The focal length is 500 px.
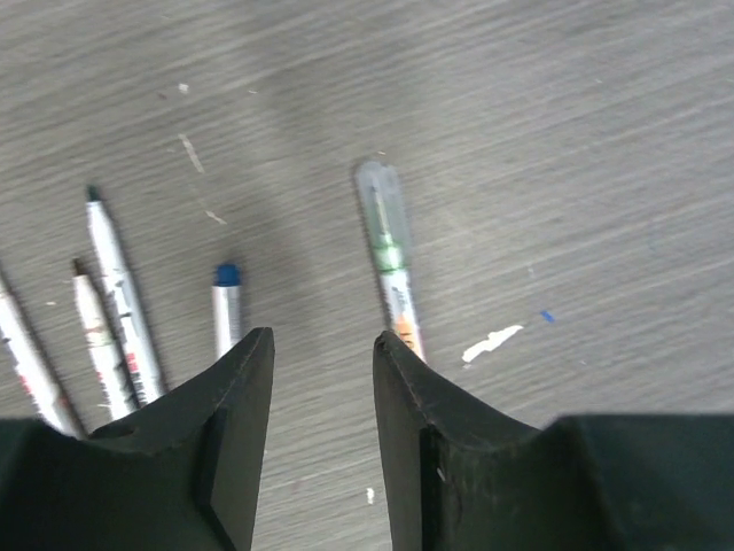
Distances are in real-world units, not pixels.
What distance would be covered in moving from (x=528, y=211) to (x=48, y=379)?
0.691ft

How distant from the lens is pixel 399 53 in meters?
0.194

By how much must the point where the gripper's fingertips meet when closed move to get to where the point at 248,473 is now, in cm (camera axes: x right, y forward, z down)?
(-1.0, -4.8, 2.1)

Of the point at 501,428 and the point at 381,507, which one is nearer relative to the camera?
the point at 501,428

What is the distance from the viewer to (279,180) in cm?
19.7

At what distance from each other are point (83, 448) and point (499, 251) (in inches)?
7.63

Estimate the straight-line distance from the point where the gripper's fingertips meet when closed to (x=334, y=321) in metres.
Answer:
0.062

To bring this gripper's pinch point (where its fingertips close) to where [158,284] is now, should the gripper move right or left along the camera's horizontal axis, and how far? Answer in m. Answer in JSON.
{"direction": "left", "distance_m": 0.071}

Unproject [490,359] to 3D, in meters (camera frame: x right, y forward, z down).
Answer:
(0.054, 0.224, 0.037)

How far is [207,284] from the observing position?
20.0 cm

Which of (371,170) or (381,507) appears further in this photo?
(381,507)

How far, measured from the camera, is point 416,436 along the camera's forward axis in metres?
0.074

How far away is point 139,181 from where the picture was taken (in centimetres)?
18.9

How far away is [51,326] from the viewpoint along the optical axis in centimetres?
19.5

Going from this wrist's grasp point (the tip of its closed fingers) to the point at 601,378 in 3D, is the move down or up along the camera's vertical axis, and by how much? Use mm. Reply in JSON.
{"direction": "down", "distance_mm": 27}

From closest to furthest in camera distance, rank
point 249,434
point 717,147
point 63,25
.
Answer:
1. point 249,434
2. point 63,25
3. point 717,147

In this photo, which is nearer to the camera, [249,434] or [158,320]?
[249,434]

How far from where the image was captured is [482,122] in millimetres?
204

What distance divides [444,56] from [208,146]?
0.099 meters

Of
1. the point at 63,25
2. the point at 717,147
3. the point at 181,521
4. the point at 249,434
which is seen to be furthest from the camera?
the point at 717,147

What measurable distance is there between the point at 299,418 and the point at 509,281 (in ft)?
0.358

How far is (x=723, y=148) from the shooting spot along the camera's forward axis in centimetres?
21.9

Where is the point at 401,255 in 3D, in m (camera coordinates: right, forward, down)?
(0.014, 0.201, -0.008)

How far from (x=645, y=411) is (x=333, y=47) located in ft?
0.698

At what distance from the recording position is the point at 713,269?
22.9 centimetres

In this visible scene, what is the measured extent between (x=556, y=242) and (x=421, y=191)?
63 millimetres

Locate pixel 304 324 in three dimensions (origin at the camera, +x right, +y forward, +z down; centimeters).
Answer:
(-2.7, 20.9, 2.1)
